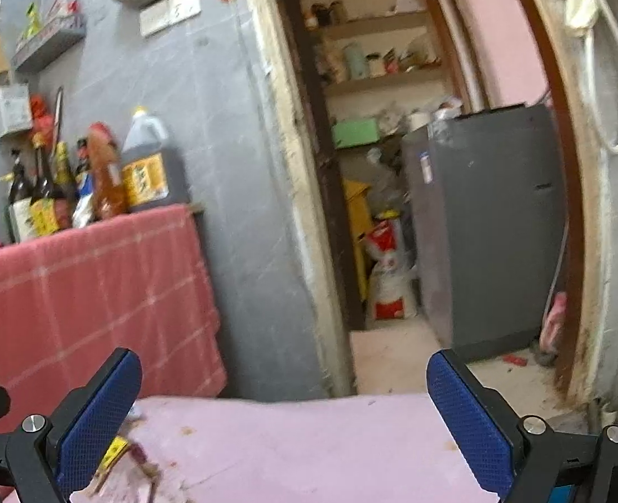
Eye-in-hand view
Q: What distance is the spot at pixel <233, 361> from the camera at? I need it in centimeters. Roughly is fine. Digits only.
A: 82
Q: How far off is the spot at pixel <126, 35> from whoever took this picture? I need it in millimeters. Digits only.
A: 673
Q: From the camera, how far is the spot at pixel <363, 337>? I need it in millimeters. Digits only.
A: 1528
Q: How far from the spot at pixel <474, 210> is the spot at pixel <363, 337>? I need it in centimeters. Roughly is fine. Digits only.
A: 80
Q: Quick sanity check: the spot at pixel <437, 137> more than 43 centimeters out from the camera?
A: Yes.
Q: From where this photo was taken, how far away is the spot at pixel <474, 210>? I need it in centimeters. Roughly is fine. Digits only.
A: 99
